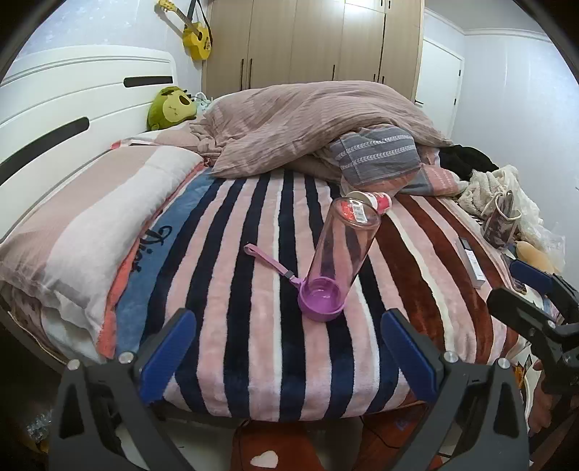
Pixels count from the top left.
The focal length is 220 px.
Question: Estimate depth: the striped blanket @ (x=253, y=290). A rough figure will do.
Answer: 326 mm.

Question: Which one is less deep in the scene, the heaped duvet @ (x=307, y=123) or the spot at pixel (x=223, y=360)?
Answer: The spot at pixel (x=223, y=360).

Question: How far is the spot at pixel (x=358, y=277) away from the striped blanket @ (x=253, y=290)? A rough figure will do.
Answer: 174 mm.

Question: The spot at pixel (x=433, y=119) farther than the spot at pixel (x=358, y=277) by? A rough figure will do.
Answer: 1888 mm.

Question: The spot at pixel (x=423, y=182) — depth? A rough figure will do.
Answer: 654 mm.

Question: how far away is the spot at pixel (x=153, y=187) from the camera in this shot
A rough figure will do.
Answer: 421 mm.

Question: From where this photo was taken, how far away is the spot at pixel (x=99, y=264)? A rough figure will do.
Answer: 231 mm.

Question: Can you measure the spot at pixel (x=99, y=264) to the heaped duvet @ (x=307, y=123)? A rough figure will do.
Answer: 633 mm.

